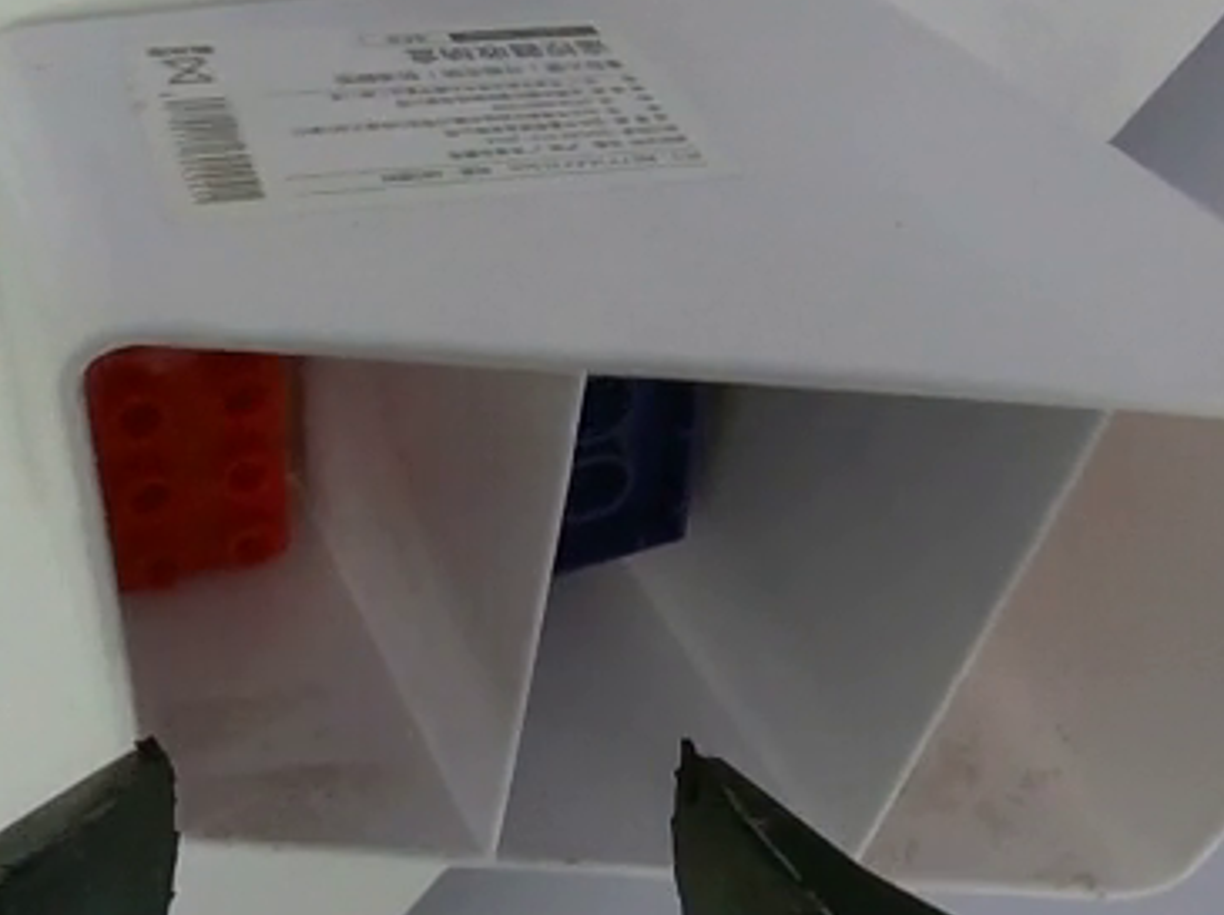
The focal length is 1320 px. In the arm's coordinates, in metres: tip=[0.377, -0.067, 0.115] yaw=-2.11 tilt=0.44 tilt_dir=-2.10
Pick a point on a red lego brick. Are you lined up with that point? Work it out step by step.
Red lego brick: pixel (189, 423)
Spot straight below the gripper: (204, 366)
Error right in the image ≈ -0.005 m
Error up in the image ≈ -0.010 m
Image right, in the arm's axes = (cos(yaw), sin(yaw)) = (cos(-2.11), sin(-2.11)) = (-0.513, -0.858)
Image up, in the arm's axes = (-sin(yaw), cos(yaw)) = (0.858, -0.513)
Move = error right * image right + error up * image up = -0.005 * (-0.513, -0.858) + (-0.010) * (0.858, -0.513) = (-0.006, 0.009) m
New position = tip + move = (0.377, -0.067) + (-0.006, 0.009) = (0.371, -0.058) m
Length of the move = sqrt((-0.006)^2 + 0.009^2) = 0.011 m
Lined up (within 0.02 m)? 0.011 < 0.02, so yes
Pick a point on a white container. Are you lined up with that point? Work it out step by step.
White container: pixel (1084, 537)
Spot straight below the gripper: (204, 366)
Error right in the image ≈ 0.115 m
Error up in the image ≈ -0.022 m
Image right, in the arm's axes = (cos(yaw), sin(yaw)) = (cos(-2.11), sin(-2.11)) = (-0.513, -0.858)
Image up, in the arm's axes = (-sin(yaw), cos(yaw)) = (0.858, -0.513)
Move = error right * image right + error up * image up = 0.115 * (-0.513, -0.858) + (-0.022) * (0.858, -0.513) = (-0.078, -0.087) m
New position = tip + move = (0.377, -0.067) + (-0.078, -0.087) = (0.299, -0.154) m
Length of the move = sqrt((-0.078)^2 + (-0.087)^2) = 0.117 m
Lined up (within 0.02 m)? 0.117 >= 0.02, so no
